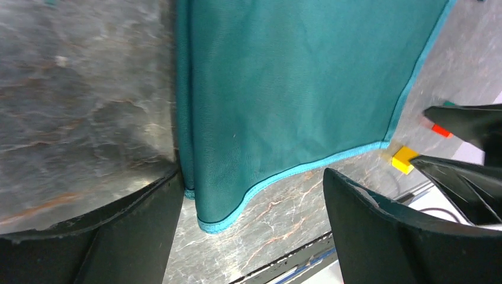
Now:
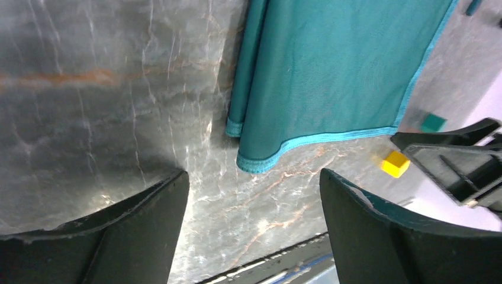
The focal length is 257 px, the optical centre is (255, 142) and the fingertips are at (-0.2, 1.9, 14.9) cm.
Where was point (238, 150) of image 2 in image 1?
[197, 215]
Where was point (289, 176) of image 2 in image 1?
[277, 203]
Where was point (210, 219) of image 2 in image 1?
[203, 254]
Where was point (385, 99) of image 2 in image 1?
[373, 115]
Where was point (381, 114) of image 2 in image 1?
[369, 130]
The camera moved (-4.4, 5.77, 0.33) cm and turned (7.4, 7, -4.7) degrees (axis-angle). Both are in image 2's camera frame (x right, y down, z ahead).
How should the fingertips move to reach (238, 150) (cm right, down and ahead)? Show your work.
In image 1: (197, 215)
Lens distortion: small
With the camera's turn undone = (197, 215) rotated by (-7.4, -7, 4.7) degrees = (151, 249)
Parallax in y = 249 − 150 = 99 px
Pixels from centre = 249 − 142 = 107 px
Depth = (focal length × move down − pixels from centre × move ahead) ÷ parallax = (257 × 5.77 − 107 × 0.33) ÷ 99 = (1482.89 − 35.31) ÷ 99 = 1447.58 ÷ 99 = 14.6 cm
Right of the camera = (x − centre x) × depth ÷ focal length = (238 − 255) × 14.6 ÷ 257 = -1.0 cm
Down from the camera = (y − centre y) × depth ÷ focal length = (150 − 142) × 14.6 ÷ 257 = 0.5 cm
From the fingertips = (right, down, depth) − fingertips = (-1.0, 0.5, 14.6) − (-0.2, 1.9, 14.9) = (-0.8, -1.4, -0.3) cm
Between the fingers? maybe
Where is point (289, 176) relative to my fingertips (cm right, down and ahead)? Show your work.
In image 1: (277, 203)
Lens distortion: small
With the camera's turn undone = (277, 203) rotated by (-7.4, -7, 4.7) degrees = (239, 240)
Parallax in y = 240 − 176 = 64 px
Pixels from centre = 240 − 142 = 98 px
Depth = (focal length × move down − pixels from centre × move ahead) ÷ parallax = (257 × 5.77 − 98 × 0.33) ÷ 64 = (1482.89 − 32.34) ÷ 64 = 1450.55 ÷ 64 = 22.7 cm
Right of the camera = (x − centre x) × depth ÷ focal length = (289 − 255) × 22.7 ÷ 257 = 3.0 cm
Down from the camera = (y − centre y) × depth ÷ focal length = (176 − 142) × 22.7 ÷ 257 = 3.0 cm
From the fingertips = (right, down, depth) − fingertips = (3.0, 3.0, 22.7) − (-0.2, 1.9, 14.9) = (3.2, 1.1, 7.8) cm
Between the fingers? no
